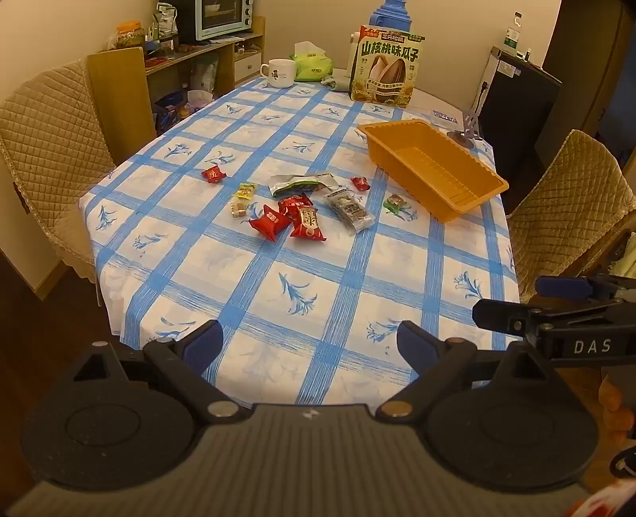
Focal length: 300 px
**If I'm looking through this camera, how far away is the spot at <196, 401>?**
6.1 centimetres.

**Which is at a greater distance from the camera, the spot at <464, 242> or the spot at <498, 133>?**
The spot at <498, 133>.

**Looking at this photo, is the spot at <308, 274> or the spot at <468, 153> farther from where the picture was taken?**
The spot at <468, 153>.

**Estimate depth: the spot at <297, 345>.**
33.3 centimetres.

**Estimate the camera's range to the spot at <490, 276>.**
42.9 centimetres.

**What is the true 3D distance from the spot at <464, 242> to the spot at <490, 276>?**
7.7 centimetres.

